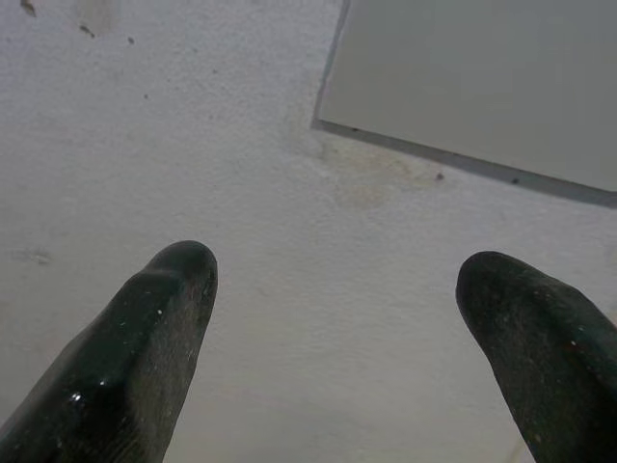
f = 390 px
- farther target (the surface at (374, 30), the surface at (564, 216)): the surface at (564, 216)
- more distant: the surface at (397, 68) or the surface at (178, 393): the surface at (397, 68)
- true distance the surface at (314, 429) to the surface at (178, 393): 35.0 cm
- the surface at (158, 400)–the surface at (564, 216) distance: 28.6 cm
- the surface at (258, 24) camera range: 22.1 cm
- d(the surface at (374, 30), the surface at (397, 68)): 2.5 cm
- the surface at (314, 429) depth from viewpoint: 38.7 cm
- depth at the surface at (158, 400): 6.8 cm
